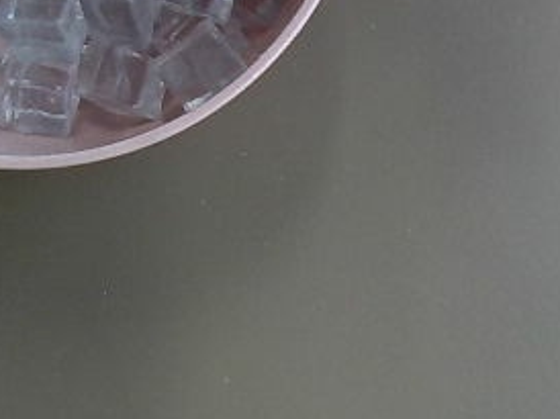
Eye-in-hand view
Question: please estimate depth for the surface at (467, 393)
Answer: 0.365 metres

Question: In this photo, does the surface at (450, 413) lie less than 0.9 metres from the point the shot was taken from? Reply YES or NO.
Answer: YES

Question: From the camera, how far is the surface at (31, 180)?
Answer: 0.371 metres

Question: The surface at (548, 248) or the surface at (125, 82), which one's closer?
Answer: The surface at (125, 82)

